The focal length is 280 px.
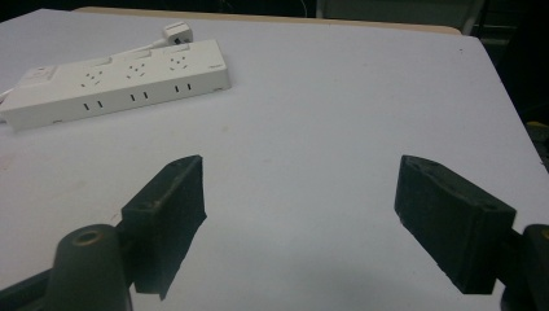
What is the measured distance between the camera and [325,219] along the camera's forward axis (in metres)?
0.18

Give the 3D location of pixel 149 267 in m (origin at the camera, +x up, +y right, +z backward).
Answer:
(-0.026, -0.029, -0.066)

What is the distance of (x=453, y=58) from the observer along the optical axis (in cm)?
33.0

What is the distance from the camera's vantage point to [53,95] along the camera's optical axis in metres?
0.27

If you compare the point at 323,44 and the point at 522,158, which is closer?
the point at 522,158

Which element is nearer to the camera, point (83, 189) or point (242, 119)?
point (83, 189)

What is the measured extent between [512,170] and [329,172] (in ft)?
0.44

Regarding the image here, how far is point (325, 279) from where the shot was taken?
154mm

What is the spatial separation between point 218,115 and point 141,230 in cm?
21.4

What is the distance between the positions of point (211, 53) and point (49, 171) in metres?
0.19

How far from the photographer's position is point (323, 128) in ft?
0.81

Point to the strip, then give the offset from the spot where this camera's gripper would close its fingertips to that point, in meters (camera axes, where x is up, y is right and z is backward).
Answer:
[117, 80], offset (0.084, -0.167, -0.171)

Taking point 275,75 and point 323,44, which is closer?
point 275,75

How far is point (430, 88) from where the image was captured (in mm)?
286

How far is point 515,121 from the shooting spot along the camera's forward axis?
242 millimetres

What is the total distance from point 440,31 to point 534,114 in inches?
45.38

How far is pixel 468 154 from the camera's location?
0.22m

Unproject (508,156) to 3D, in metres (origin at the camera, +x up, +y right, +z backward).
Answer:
(0.000, 0.180, -0.214)
